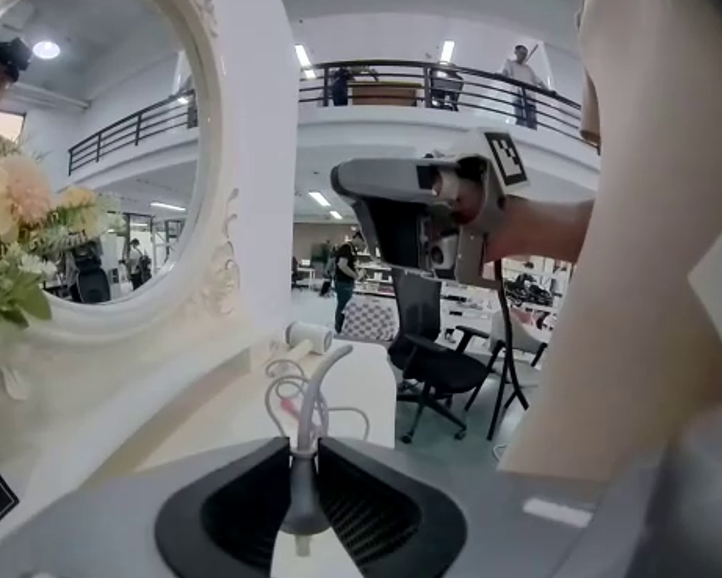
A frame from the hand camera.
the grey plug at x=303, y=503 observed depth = 3.1 inches.
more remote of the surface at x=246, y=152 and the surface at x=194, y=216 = The surface at x=246, y=152.
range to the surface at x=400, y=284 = 62.2 inches.
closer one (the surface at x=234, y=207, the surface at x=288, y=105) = The surface at x=234, y=207.
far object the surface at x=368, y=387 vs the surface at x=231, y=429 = The surface at x=368, y=387.
